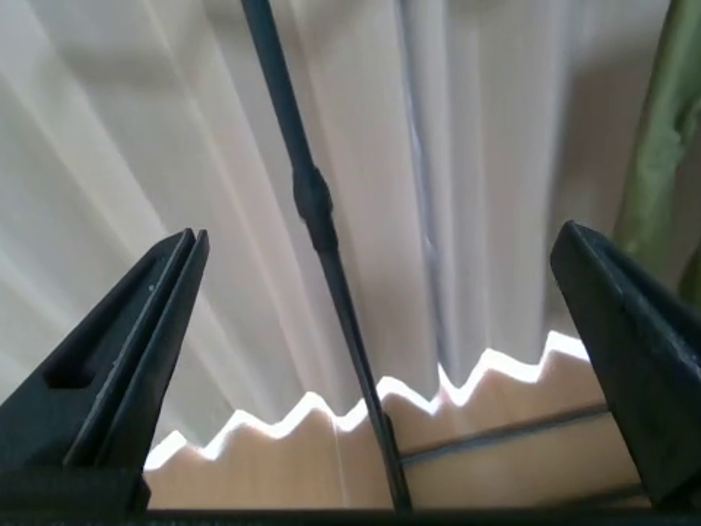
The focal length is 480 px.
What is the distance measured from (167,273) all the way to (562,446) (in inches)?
43.19

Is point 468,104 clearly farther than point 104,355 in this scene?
Yes

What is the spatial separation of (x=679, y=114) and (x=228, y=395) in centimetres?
98.1

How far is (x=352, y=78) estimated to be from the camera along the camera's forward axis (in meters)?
0.60

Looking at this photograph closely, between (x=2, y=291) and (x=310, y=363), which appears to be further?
(x=310, y=363)

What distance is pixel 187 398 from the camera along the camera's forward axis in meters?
1.04

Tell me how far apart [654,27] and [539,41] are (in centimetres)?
16.4

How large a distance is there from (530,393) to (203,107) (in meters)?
0.94

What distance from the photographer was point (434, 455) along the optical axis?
105.8 centimetres

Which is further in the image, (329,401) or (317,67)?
(329,401)

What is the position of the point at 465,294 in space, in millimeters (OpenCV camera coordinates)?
(219, 59, 920)

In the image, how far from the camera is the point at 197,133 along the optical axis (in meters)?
0.62

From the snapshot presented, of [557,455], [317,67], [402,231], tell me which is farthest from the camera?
[557,455]

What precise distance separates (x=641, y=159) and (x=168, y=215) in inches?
23.93

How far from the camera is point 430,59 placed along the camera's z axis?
57.4 centimetres

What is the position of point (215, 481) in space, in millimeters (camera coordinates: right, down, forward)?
(-317, 511, 1109)

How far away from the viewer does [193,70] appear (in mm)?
555

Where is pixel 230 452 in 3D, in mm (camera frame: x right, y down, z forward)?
(-293, 458, 1151)

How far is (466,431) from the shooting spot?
1081 millimetres

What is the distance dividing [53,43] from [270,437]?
94.4 cm

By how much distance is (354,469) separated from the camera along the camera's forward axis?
3.517 feet

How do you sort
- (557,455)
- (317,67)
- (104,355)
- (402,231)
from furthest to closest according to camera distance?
(557,455)
(402,231)
(317,67)
(104,355)

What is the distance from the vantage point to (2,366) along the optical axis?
33.13 inches
